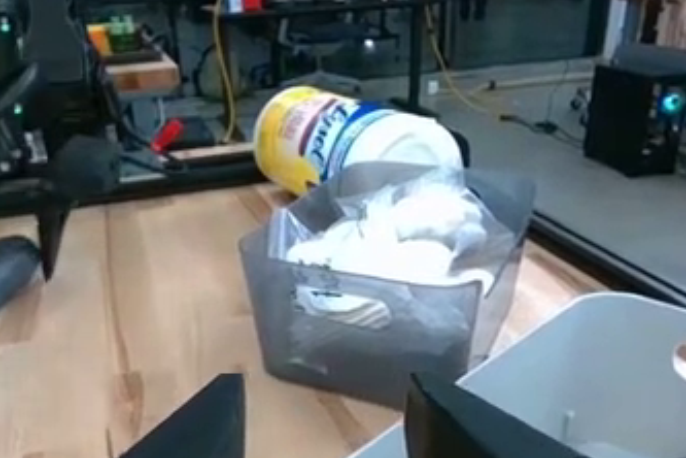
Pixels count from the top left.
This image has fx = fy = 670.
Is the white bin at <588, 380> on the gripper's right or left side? right
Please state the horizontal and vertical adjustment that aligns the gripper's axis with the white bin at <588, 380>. 13.9cm to the right and 9.5cm down
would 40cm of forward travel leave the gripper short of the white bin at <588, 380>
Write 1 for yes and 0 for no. 0
